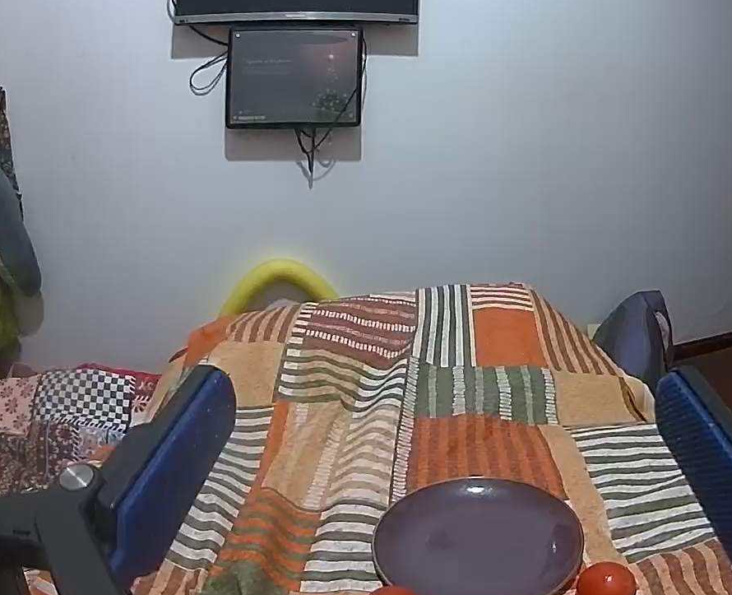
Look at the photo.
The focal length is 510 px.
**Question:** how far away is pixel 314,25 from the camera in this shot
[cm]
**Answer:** 128.8 centimeters

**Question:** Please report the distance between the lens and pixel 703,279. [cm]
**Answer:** 178.7 centimeters

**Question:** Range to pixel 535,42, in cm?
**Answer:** 141.2 centimeters

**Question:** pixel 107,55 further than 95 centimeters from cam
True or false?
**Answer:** True

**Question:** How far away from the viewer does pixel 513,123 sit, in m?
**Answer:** 1.494 meters

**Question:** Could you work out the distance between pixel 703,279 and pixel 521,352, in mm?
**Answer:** 1541 millimeters

